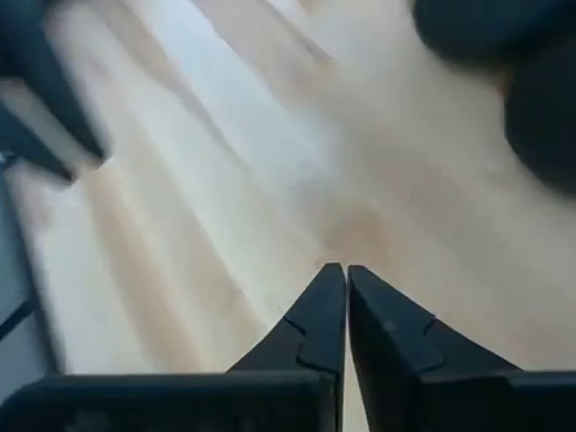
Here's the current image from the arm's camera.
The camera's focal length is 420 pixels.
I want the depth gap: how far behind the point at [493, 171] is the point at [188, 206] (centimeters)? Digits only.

8.8

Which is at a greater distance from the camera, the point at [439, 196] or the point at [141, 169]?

point at [141, 169]

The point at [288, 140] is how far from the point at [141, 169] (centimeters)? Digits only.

12.2

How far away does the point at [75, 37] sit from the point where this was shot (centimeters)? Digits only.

42.2

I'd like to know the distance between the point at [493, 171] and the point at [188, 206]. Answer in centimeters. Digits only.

18.5

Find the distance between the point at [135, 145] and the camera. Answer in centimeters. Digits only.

32.9

